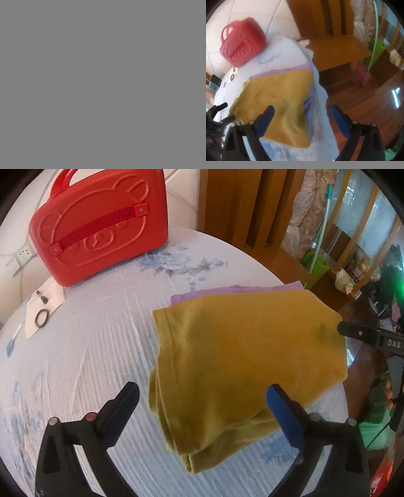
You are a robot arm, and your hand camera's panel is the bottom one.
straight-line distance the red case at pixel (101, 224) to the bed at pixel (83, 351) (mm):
240
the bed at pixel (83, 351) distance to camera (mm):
213
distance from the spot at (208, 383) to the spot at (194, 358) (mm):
28
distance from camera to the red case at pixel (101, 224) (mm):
185
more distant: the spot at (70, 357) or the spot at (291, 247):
spot at (291, 247)
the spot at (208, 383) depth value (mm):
142
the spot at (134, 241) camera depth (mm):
260
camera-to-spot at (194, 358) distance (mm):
154
